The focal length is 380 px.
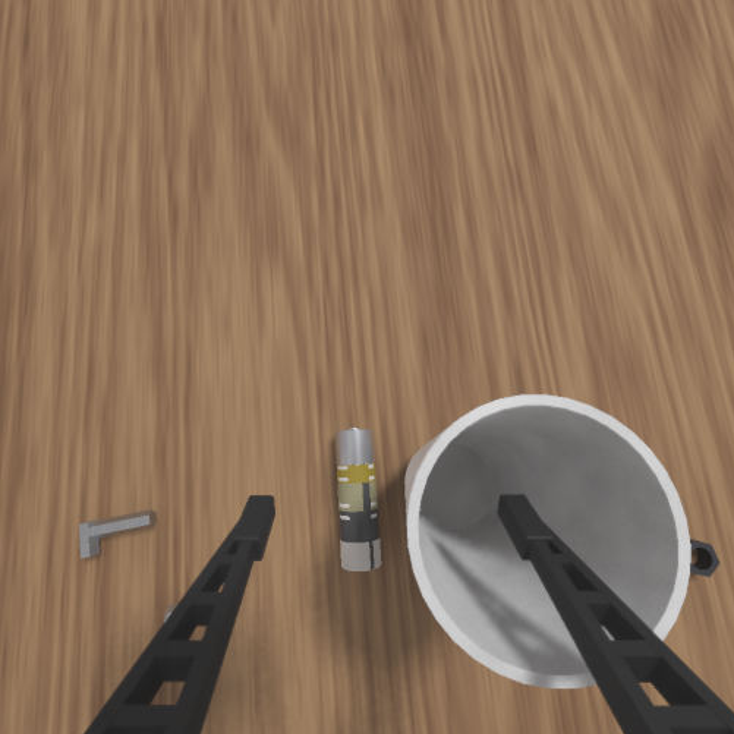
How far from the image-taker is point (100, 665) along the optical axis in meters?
0.194

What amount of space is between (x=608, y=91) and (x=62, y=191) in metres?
0.376

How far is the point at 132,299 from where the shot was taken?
23.5 cm

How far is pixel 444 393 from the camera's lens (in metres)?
0.225

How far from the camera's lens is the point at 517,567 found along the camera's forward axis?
152 millimetres

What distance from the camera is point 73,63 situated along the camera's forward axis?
0.889ft

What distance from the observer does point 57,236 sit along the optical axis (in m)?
0.244

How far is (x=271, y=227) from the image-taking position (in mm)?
246

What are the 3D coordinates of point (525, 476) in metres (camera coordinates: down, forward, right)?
(0.051, 0.176, 0.072)

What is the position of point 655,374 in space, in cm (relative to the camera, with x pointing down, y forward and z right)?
(0.5, 22.8, 16.7)

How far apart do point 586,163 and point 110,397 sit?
336 mm

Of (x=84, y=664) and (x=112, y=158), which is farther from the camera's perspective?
(x=112, y=158)

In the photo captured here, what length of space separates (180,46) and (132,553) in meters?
0.344

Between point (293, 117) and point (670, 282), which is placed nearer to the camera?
point (670, 282)

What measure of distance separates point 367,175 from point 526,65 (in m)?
0.138

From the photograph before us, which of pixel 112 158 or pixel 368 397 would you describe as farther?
pixel 112 158

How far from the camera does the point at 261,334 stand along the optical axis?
0.231 m

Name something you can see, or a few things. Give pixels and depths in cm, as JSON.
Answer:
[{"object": "nut", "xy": [703, 558], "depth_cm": 20.5}, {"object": "battery", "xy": [358, 500], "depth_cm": 19.3}, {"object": "cup", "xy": [575, 497], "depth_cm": 14.3}, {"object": "hex key", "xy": [112, 529], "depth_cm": 20.0}]
